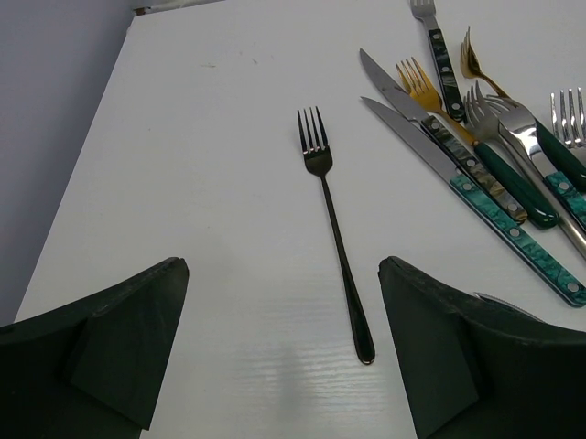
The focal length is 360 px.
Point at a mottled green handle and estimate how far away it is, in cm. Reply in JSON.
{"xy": [452, 146], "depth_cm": 28.3}
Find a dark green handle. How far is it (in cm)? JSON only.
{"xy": [542, 214], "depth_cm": 24.0}
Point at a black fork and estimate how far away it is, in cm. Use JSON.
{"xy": [318, 155], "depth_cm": 30.8}
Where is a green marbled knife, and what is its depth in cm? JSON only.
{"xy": [536, 256], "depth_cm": 23.0}
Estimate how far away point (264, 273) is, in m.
0.27
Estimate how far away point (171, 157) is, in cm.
34.2
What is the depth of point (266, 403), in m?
0.22
